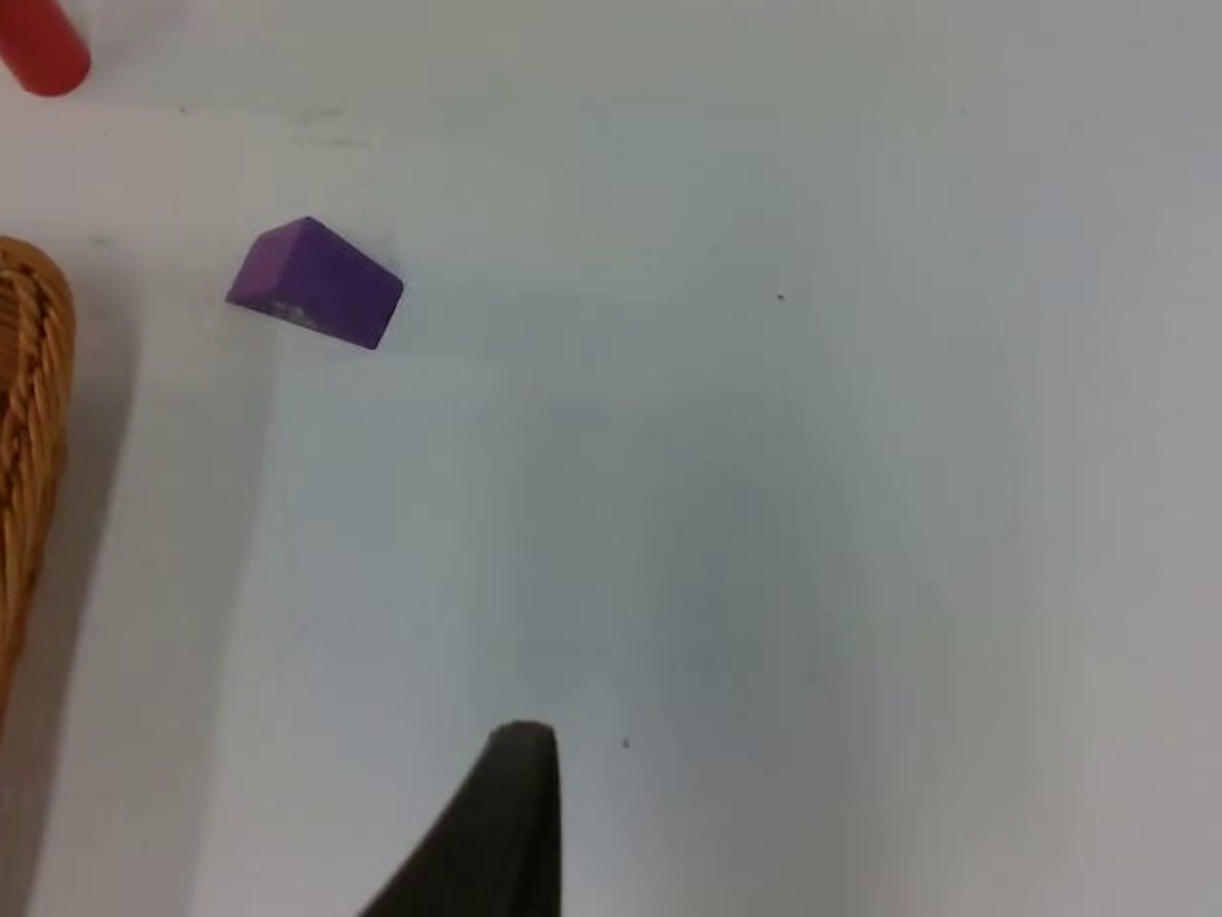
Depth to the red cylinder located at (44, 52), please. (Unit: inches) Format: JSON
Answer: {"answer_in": 17.2}
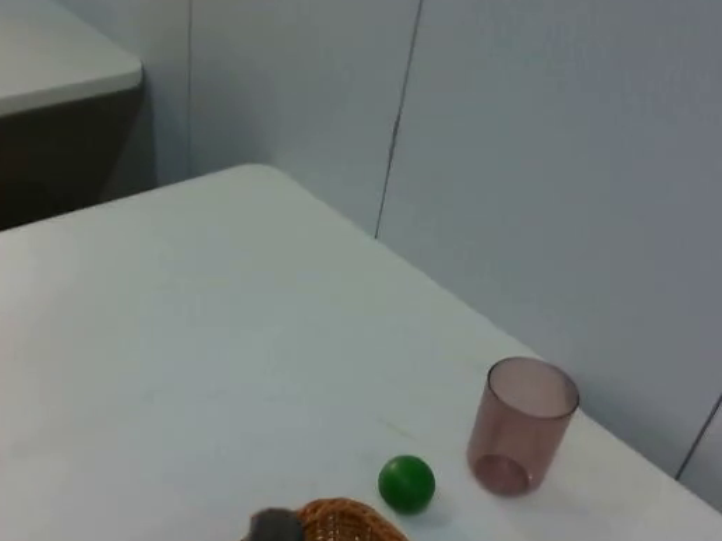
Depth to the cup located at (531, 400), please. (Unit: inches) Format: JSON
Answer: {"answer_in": 27.5}
